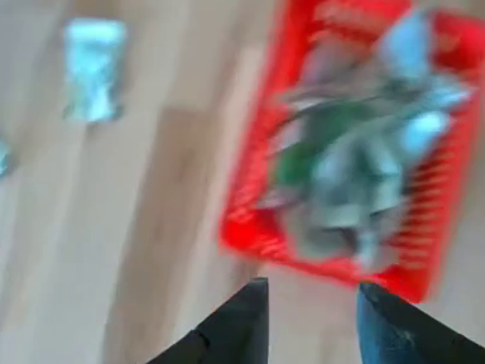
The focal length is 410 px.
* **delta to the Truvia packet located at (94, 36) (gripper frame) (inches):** 5.3 to the left, 3.3 up, 7.8 forward
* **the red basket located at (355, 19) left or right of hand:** right
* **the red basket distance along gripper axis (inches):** 7.0
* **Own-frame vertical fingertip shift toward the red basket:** up
